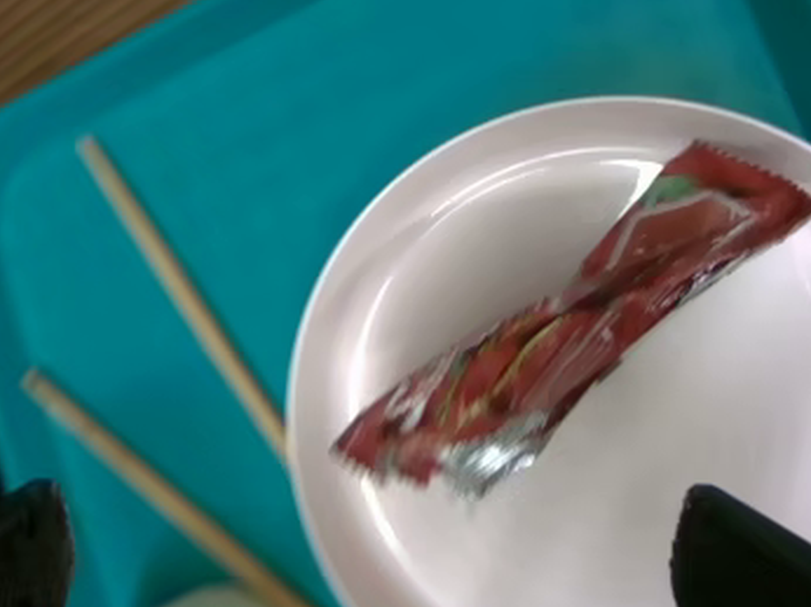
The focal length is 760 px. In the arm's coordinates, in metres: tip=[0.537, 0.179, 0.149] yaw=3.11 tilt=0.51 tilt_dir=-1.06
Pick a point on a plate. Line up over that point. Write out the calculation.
Plate: pixel (805, 392)
Spot straight below the gripper: (487, 376)
Gap right in the picture ≈ 0.083 m
Gap up in the picture ≈ -0.004 m
Picture right, in the arm's axes = (cos(yaw), sin(yaw)) = (cos(3.11), sin(3.11)) = (-1.000, 0.032)
Picture up, in the arm's axes = (-sin(yaw), cos(yaw)) = (-0.032, -1.000)
Move = gap right * picture right + gap up * picture up = 0.083 * (-1.000, 0.032) + (-0.004) * (-0.032, -1.000) = (-0.083, 0.007) m
Target = tip + move = (0.537, 0.179) + (-0.083, 0.007) = (0.454, 0.186) m
Distance to move = sqrt((-0.083)^2 + 0.007^2) = 0.083 m
Lined up already (within 0.02 m)? 0.083 >= 0.02, so no
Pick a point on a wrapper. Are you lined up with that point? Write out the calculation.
Wrapper: pixel (460, 425)
Spot straight below the gripper: (487, 376)
Gap right in the picture ≈ -0.008 m
Gap up in the picture ≈ -0.014 m
Picture right, in the arm's axes = (cos(yaw), sin(yaw)) = (cos(3.11), sin(3.11)) = (-1.000, 0.032)
Picture up, in the arm's axes = (-sin(yaw), cos(yaw)) = (-0.032, -1.000)
Move = gap right * picture right + gap up * picture up = -0.008 * (-1.000, 0.032) + (-0.014) * (-0.032, -1.000) = (0.008, 0.014) m
Target = tip + move = (0.537, 0.179) + (0.008, 0.014) = (0.545, 0.193) m
Distance to move = sqrt(0.008^2 + 0.014^2) = 0.016 m
Lined up (within 0.02 m)? 0.016 < 0.02, so yes
